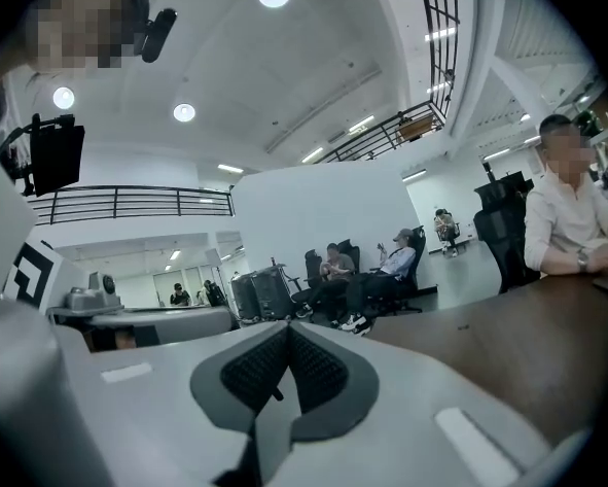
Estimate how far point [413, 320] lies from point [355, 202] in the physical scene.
That's roughly 219.3 centimeters.
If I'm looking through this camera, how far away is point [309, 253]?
284.7 centimeters.
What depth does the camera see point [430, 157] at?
That's 288.3 centimeters.
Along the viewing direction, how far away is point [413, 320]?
Its depth is about 46.9 centimeters.
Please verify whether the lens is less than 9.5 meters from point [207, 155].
yes
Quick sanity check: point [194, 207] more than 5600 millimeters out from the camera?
no
